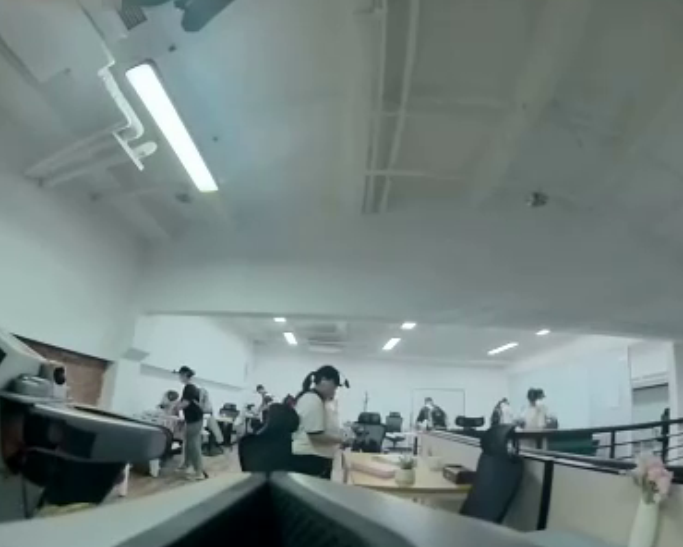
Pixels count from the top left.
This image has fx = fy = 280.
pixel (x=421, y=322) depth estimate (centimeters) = 293
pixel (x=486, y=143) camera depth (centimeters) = 263
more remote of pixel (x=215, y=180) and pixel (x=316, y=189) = pixel (x=316, y=189)
